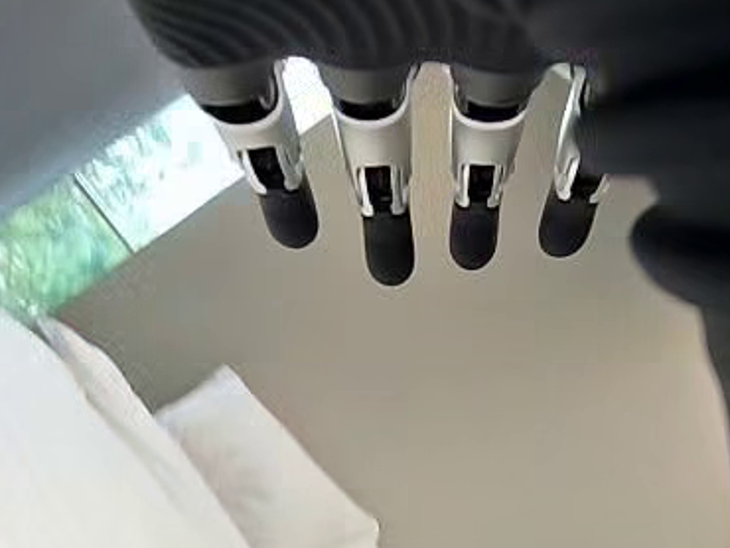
<question>Compare the depth of pixel (267,95) and pixel (456,225); which is closer to the camera?
[A] pixel (456,225)
[B] pixel (267,95)</question>
<answer>B</answer>
<question>Guess how far pixel (292,140) is from the lens.
[A] 6.4 inches
[B] 3.4 inches</question>
<answer>A</answer>
<question>Can you measure pixel (292,131) to pixel (456,225)?
[A] 4.9 inches
[B] 2.6 inches</question>
<answer>B</answer>
<question>Tell which is farther away: pixel (444,50) or pixel (233,121).
[A] pixel (233,121)
[B] pixel (444,50)</question>
<answer>A</answer>
